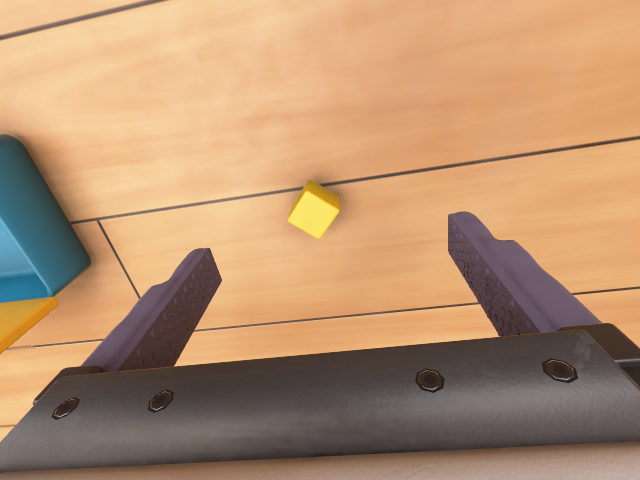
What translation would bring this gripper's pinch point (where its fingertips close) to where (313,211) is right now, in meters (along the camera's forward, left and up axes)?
(0.054, 0.007, 0.023)

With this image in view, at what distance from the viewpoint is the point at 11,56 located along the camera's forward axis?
19.6cm

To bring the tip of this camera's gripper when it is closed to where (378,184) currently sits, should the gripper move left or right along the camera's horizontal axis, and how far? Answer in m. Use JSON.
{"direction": "right", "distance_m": 0.037}

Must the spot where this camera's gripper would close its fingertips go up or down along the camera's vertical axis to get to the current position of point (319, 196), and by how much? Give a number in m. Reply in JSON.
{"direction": "up", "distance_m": 0.032}

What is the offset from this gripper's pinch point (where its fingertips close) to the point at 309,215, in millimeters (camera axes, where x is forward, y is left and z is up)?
(55, 10, 20)

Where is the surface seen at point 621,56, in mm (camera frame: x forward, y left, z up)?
(180, -169, 103)

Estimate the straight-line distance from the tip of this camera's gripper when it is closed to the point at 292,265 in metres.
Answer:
0.109

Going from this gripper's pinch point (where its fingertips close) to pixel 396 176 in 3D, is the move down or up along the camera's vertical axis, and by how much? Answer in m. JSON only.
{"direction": "up", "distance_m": 0.048}

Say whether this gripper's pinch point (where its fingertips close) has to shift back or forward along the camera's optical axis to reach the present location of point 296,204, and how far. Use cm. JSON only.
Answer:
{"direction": "forward", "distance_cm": 5.5}

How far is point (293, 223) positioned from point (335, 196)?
0.036m

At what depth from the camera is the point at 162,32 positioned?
7.33 inches

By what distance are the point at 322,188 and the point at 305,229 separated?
31 mm

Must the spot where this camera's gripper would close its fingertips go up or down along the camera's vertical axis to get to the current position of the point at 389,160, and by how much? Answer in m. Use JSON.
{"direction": "up", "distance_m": 0.058}

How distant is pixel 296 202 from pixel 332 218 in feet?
0.089

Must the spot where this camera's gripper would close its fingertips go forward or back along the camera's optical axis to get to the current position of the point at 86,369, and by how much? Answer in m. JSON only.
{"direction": "back", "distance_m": 0.065}

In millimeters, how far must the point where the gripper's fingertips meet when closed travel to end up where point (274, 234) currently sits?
100

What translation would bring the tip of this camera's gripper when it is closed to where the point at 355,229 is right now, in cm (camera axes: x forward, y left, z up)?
(8.7, -2.3, 1.2)

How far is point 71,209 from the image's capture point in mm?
244

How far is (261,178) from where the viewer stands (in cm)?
22.5

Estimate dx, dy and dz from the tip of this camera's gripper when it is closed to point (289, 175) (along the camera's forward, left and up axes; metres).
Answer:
(0.070, 0.024, 0.049)
